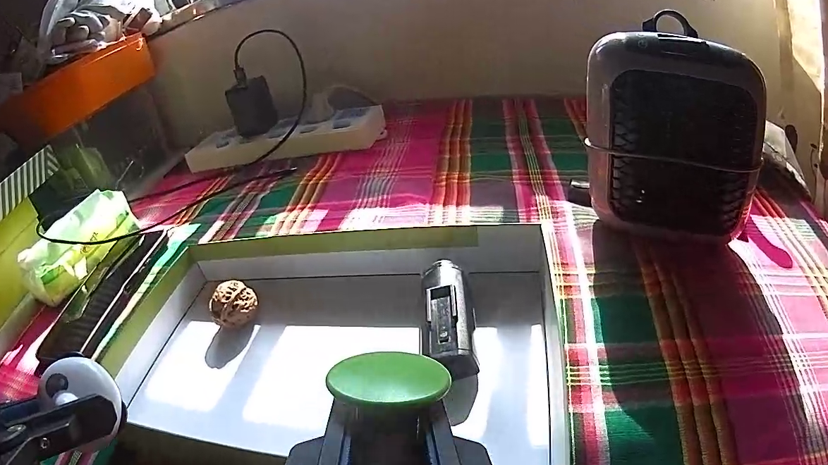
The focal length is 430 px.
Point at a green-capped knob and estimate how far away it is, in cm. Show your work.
Pixel: (371, 382)
Endpoints: (327, 383), (450, 378)
Size in pixels = sqrt((450 - 327)^2 + (383 - 378)^2) = 123 px
True size: about 3.3 cm
Distance from the camera = focal length * true size / size in pixels = 430 * 3.3 / 123 = 11.5 cm
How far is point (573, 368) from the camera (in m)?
0.20
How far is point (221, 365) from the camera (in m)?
0.24
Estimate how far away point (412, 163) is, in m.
0.39
